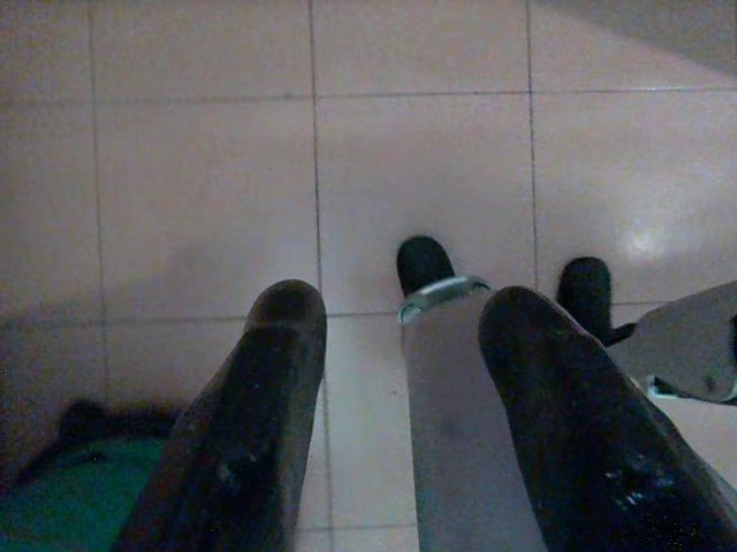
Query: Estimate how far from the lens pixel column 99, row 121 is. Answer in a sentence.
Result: The depth is 0.601 metres.
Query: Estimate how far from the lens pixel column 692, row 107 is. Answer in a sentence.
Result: The depth is 0.621 metres.
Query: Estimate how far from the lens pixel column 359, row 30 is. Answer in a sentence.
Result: The depth is 0.602 metres.
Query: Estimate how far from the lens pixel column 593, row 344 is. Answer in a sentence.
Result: The depth is 0.075 metres.
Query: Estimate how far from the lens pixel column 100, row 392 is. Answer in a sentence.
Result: The depth is 0.617 metres.
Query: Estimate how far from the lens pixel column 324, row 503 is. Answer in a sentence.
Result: The depth is 0.635 metres.
